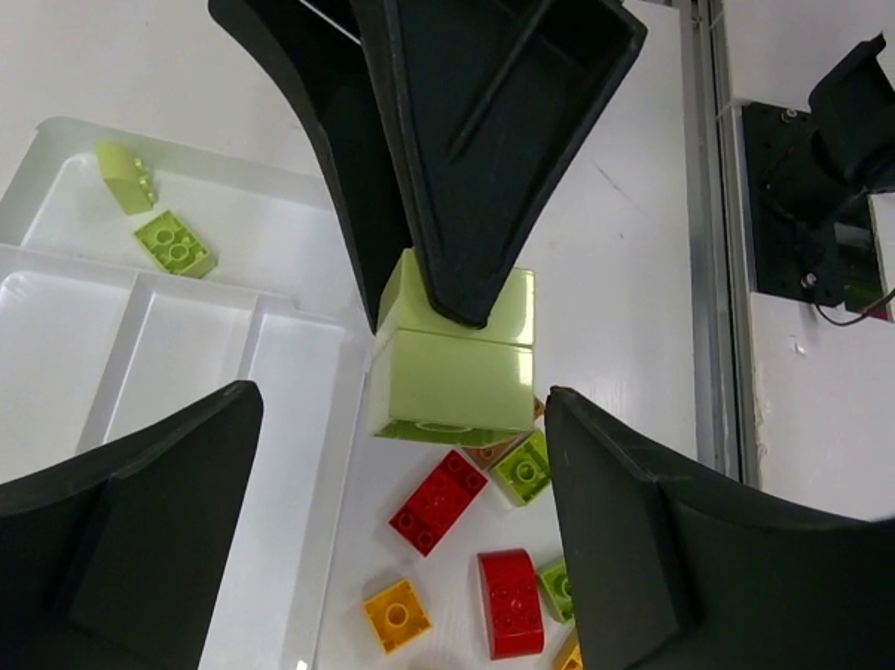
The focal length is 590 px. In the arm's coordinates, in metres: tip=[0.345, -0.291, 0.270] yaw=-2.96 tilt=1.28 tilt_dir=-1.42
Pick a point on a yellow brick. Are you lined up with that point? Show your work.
Yellow brick: at (397, 615)
Where the gripper would land if it went straight down: (395, 400)
Error right in the picture ≈ 0.018 m
Error up in the picture ≈ -0.064 m
Picture right, in the arm's axes = (cos(yaw), sin(yaw)) = (cos(-2.96), sin(-2.96)) = (-0.984, -0.181)
Picture up, in the arm's axes = (-sin(yaw), cos(yaw)) = (0.181, -0.984)
Move = error right × picture right + error up × picture up = 0.018 × (-0.984, -0.181) + (-0.064) × (0.181, -0.984) = (-0.029, 0.060) m
Target = tip + move = (0.345, -0.291) + (-0.029, 0.060) = (0.316, -0.231) m
Length of the move = √((-0.029)² + 0.060²) = 0.067 m
Lined up (within 0.02 m)? 0.067 ≥ 0.02, so no
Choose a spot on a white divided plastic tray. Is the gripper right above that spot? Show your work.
White divided plastic tray: at (73, 351)
Where the gripper would land if it went straight down: (395, 400)
Error right in the picture ≈ -0.205 m
Error up in the picture ≈ 0.095 m
Picture right, in the arm's axes = (cos(yaw), sin(yaw)) = (cos(-2.96), sin(-2.96)) = (-0.984, -0.181)
Picture up, in the arm's axes = (-sin(yaw), cos(yaw)) = (0.181, -0.984)
Move = error right × picture right + error up × picture up = -0.205 × (-0.984, -0.181) + 0.095 × (0.181, -0.984) = (0.219, -0.056) m
Target = tip + move = (0.345, -0.291) + (0.219, -0.056) = (0.564, -0.347) m
Length of the move = √(0.219² + (-0.056)²) = 0.226 m
Lined up (within 0.02 m)? 0.226 ≥ 0.02, so no
